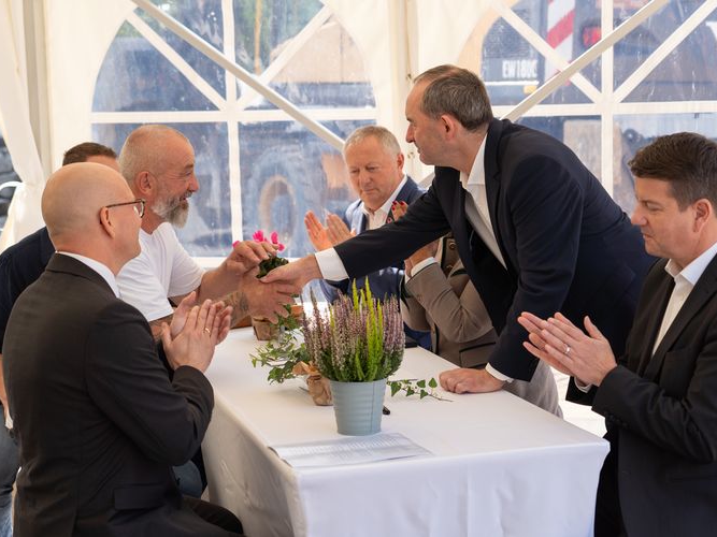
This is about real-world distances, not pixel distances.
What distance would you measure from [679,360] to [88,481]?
135cm

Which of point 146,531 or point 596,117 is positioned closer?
point 146,531

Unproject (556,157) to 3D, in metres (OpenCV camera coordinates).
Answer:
(0.57, -0.32, 2.89)

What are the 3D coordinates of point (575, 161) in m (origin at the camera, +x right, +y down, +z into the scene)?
(0.64, -0.32, 2.97)

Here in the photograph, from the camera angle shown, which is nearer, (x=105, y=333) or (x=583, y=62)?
(x=105, y=333)

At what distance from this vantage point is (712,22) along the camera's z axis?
6.27m

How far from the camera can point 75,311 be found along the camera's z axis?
2.14 m

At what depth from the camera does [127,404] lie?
6.94ft

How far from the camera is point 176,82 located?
645 cm

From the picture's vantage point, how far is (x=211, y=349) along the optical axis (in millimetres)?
2520

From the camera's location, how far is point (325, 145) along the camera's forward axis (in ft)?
21.7

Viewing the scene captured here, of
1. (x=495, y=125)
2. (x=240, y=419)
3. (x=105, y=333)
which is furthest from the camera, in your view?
(x=495, y=125)

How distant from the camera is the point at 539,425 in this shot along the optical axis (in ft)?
7.85

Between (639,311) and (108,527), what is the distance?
1441 mm

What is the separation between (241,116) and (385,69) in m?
1.01

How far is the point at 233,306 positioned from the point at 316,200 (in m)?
3.22

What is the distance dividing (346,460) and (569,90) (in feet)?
15.6

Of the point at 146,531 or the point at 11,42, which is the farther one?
the point at 11,42

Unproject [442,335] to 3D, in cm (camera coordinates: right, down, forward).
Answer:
(29, 23, 347)

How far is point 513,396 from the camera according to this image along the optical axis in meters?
2.71

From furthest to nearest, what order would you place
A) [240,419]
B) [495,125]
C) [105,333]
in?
[495,125]
[240,419]
[105,333]

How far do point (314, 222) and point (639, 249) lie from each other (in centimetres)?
172

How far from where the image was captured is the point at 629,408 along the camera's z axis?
7.62 ft
